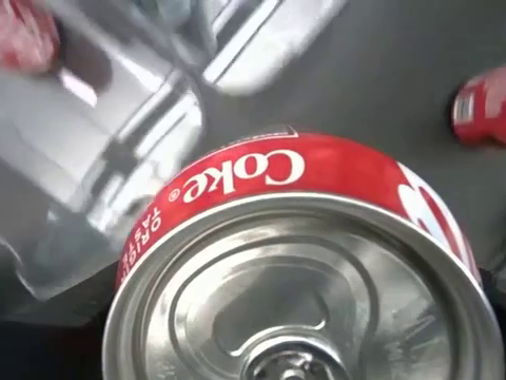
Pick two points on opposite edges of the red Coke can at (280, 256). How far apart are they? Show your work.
Physical size ≈ 6.9 cm
Opposite edges: (121, 256), (471, 256)
Apparent size = 471 - 121 = 350 px
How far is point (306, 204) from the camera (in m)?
0.060
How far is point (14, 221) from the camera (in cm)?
32.4
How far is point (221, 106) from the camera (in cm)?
30.3
